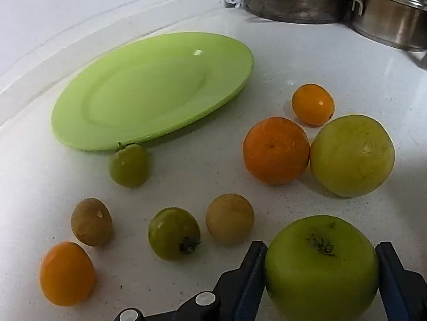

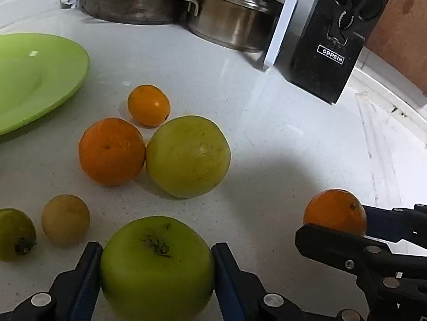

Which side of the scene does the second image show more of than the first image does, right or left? Right.
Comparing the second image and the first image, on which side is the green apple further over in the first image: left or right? Right.
